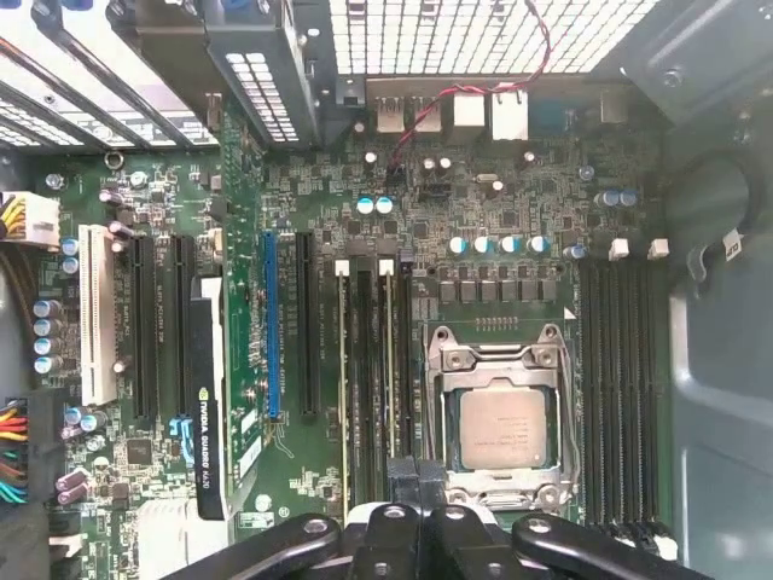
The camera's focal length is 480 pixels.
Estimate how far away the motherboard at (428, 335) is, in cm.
24.3
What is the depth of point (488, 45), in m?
0.187
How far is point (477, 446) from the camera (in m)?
0.241
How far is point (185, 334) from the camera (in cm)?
24.0
